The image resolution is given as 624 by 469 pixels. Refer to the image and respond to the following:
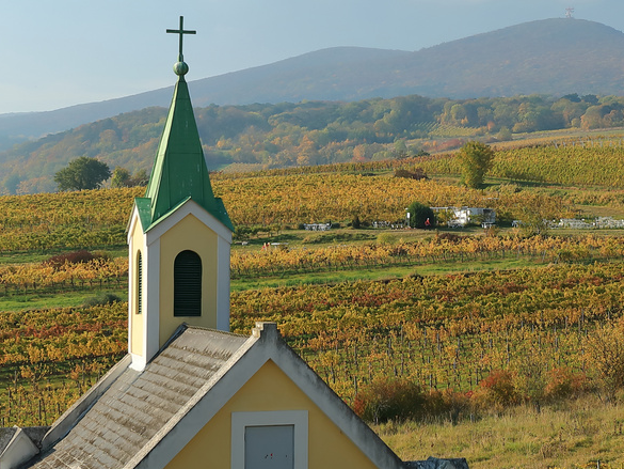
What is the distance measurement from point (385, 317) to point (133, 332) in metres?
33.2

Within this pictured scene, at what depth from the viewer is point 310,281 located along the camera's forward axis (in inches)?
2696

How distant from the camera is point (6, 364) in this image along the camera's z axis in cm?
4724

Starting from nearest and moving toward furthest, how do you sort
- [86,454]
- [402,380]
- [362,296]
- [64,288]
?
1. [86,454]
2. [402,380]
3. [362,296]
4. [64,288]

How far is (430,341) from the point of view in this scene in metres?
47.8

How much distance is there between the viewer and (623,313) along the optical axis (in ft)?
170

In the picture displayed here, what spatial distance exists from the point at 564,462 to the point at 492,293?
32.4m

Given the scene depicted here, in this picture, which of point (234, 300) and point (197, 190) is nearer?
point (197, 190)

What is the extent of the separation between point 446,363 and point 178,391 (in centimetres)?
2785

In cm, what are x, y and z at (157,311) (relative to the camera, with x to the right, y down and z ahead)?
(-275, 137, 1970)

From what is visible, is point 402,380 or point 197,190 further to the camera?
point 402,380

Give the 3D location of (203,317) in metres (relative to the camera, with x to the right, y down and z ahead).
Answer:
(-1.96, 1.51, 20.00)

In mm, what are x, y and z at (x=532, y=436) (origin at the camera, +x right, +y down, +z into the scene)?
(6291, 5722, 30932)

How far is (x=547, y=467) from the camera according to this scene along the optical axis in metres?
26.7

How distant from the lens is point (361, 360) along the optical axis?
44.3 metres

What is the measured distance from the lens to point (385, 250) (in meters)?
77.8

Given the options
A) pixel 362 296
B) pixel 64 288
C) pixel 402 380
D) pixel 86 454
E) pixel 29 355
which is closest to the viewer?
pixel 86 454

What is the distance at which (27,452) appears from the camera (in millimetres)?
19420

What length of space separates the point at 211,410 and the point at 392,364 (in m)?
28.6

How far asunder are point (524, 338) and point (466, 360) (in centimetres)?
509

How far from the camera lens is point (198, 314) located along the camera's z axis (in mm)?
19997

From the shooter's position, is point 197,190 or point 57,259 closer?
point 197,190

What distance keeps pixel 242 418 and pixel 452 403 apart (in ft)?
74.0
